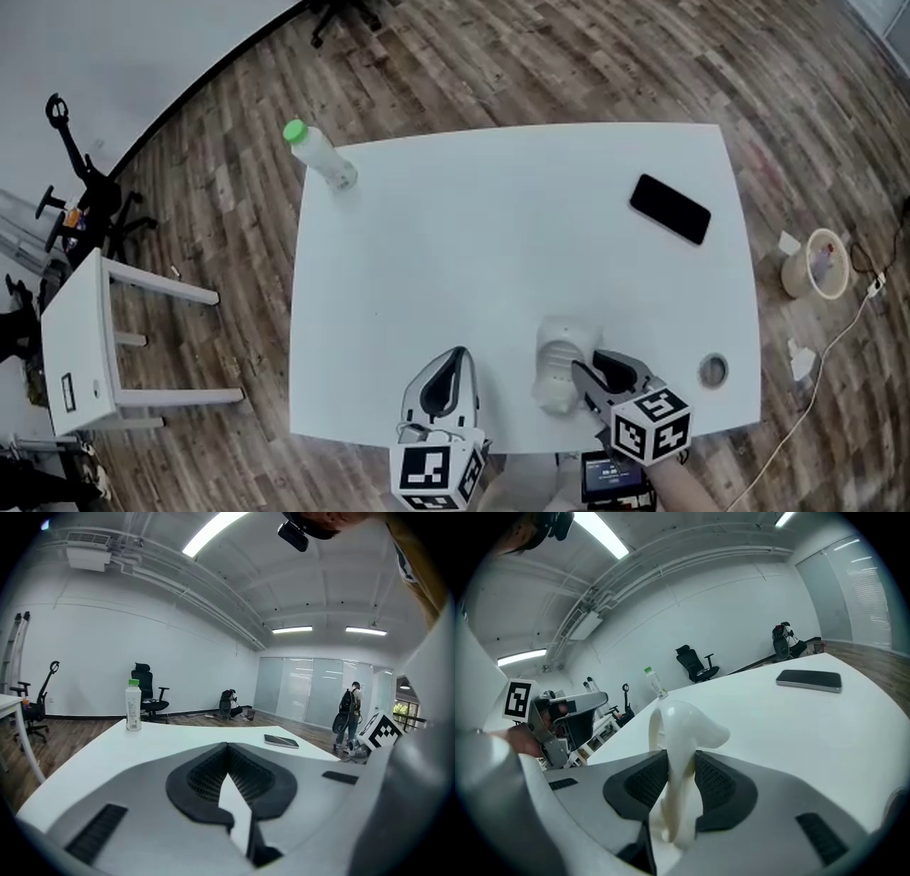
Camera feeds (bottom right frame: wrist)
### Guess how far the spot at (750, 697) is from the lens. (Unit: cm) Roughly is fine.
I'd say 26 centimetres.

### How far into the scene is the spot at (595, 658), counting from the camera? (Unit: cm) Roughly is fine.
Roughly 255 centimetres.

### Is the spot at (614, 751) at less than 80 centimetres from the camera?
Yep

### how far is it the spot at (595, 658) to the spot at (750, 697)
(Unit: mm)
Estimated: 3796 millimetres.

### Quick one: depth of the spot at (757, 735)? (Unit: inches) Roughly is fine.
6 inches.

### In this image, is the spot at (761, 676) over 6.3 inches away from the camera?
Yep

